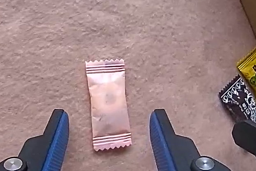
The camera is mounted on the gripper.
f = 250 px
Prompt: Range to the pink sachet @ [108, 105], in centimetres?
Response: 13.5 centimetres or so.

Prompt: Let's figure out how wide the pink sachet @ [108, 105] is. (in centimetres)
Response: Something like 2.0 centimetres.

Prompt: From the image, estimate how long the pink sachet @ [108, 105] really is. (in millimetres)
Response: It's 50 millimetres long.

